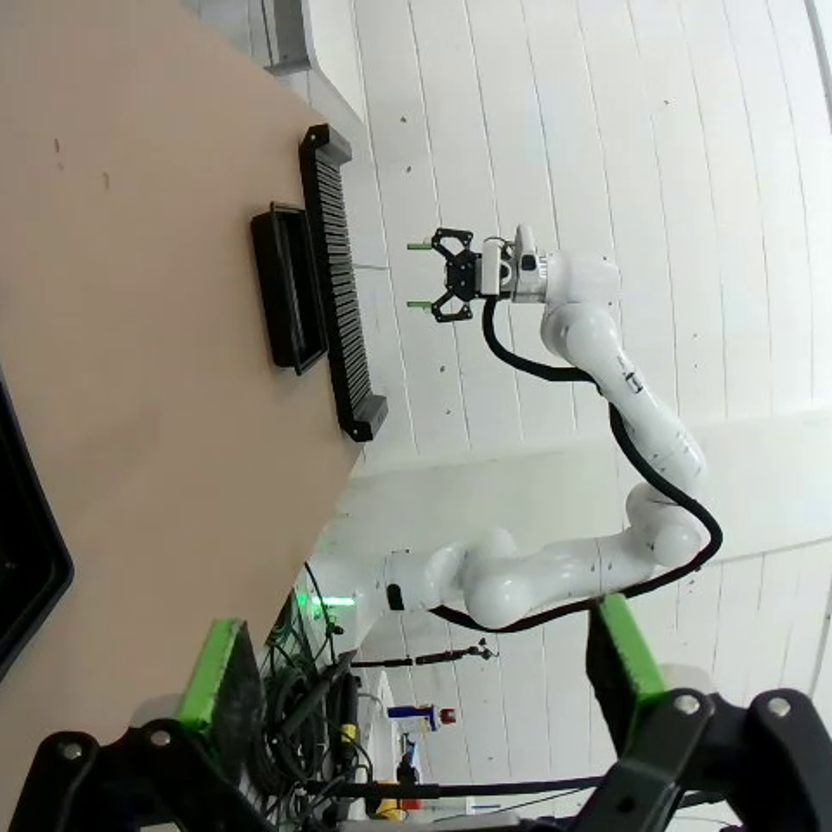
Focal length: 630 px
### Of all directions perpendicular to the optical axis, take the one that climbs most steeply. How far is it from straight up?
7°

